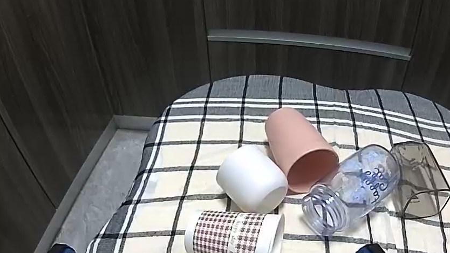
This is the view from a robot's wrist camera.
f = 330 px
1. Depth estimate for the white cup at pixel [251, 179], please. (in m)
0.366 metres
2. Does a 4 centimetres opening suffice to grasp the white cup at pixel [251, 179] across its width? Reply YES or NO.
NO
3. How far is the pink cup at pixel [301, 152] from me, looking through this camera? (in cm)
37.5 centimetres
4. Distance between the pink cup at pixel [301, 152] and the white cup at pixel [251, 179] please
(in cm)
6.8 centimetres
